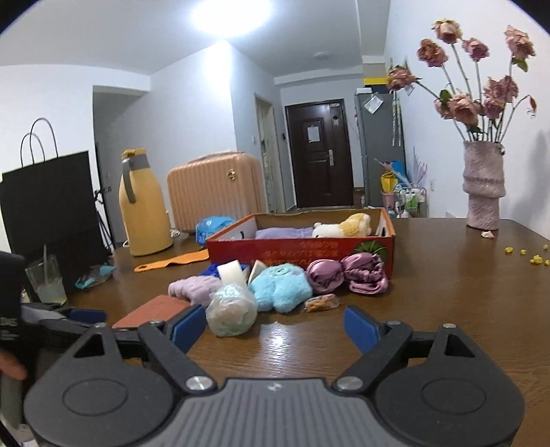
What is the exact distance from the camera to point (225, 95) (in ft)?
8.883

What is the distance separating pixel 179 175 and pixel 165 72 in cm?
333.7

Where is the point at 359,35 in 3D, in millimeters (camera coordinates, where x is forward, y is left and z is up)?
(2435, -1127, 2895)

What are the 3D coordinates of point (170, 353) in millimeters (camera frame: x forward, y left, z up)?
(69, 32, -32)

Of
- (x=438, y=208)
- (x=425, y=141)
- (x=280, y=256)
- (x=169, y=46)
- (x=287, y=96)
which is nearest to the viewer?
(x=280, y=256)

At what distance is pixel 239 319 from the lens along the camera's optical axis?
28.4 centimetres

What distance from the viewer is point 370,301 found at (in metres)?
0.330

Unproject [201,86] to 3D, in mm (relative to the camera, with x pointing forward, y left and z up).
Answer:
(2743, 971, 2112)

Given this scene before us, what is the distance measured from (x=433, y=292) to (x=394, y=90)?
1.509ft

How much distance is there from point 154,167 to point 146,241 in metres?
3.238

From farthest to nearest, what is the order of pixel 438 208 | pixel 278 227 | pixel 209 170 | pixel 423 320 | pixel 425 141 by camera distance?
pixel 425 141
pixel 438 208
pixel 209 170
pixel 278 227
pixel 423 320

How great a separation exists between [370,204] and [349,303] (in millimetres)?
3047

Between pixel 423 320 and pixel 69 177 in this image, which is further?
pixel 69 177

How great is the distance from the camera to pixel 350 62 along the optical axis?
11.328ft

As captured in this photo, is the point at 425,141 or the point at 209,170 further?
the point at 425,141

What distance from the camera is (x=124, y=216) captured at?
649mm

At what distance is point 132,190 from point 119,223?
4.140 m

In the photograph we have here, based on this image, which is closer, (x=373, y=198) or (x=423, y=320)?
(x=423, y=320)

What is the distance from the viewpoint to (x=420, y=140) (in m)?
1.895

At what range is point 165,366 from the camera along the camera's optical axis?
0.198 ft

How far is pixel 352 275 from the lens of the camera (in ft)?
1.159

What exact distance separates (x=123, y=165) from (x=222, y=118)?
8.683ft

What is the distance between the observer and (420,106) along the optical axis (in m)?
1.649
